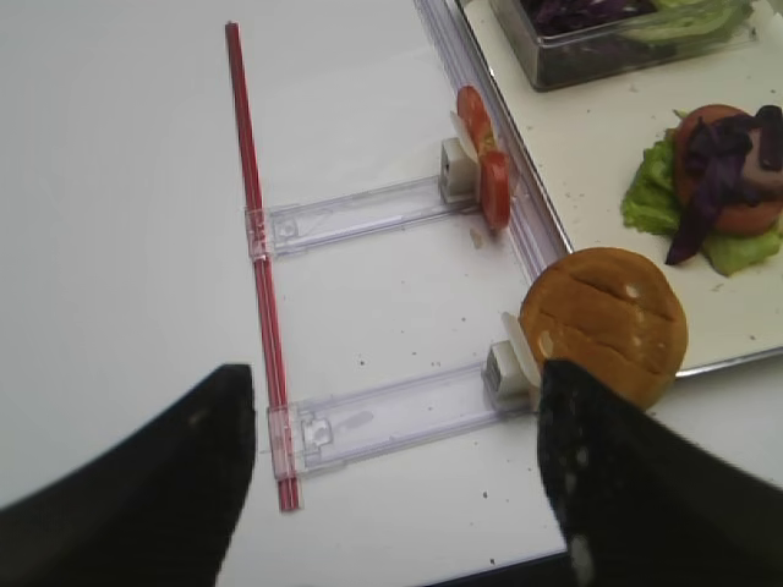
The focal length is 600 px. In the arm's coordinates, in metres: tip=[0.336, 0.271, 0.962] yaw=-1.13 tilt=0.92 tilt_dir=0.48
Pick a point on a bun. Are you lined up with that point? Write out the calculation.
Bun: at (603, 323)
Spot straight below the gripper: (412, 536)
Error right in the picture ~ 0.096 m
Error up in the picture ~ 0.088 m
Picture right, in the arm's axes = (cos(yaw), sin(yaw)) = (cos(-1.13), sin(-1.13)) = (0.427, -0.904)
Picture up, in the arm's axes = (-sin(yaw), cos(yaw)) = (0.904, 0.427)
Move = error right * picture right + error up * picture up = 0.096 * (0.427, -0.904) + 0.088 * (0.904, 0.427) = (0.121, -0.049) m
Target = tip + move = (0.336, 0.271) + (0.121, -0.049) = (0.457, 0.222) m
Distance to move = sqrt(0.121**2 + (-0.049)**2) = 0.131 m
Lined up (within 0.02 m)? 0.131 >= 0.02, so no
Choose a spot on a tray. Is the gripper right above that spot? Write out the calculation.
Tray: at (734, 355)
Spot straight below the gripper: (412, 536)
Error right in the picture ~ 0.178 m
Error up in the picture ~ 0.090 m
Picture right, in the arm's axes = (cos(yaw), sin(yaw)) = (cos(-1.13), sin(-1.13)) = (0.427, -0.904)
Picture up, in the arm's axes = (-sin(yaw), cos(yaw)) = (0.904, 0.427)
Move = error right * picture right + error up * picture up = 0.178 * (0.427, -0.904) + 0.090 * (0.904, 0.427) = (0.157, -0.122) m
Target = tip + move = (0.336, 0.271) + (0.157, -0.122) = (0.493, 0.149) m
Distance to move = sqrt(0.157**2 + (-0.122)**2) = 0.199 m
Lined up (within 0.02 m)? 0.199 >= 0.02, so no
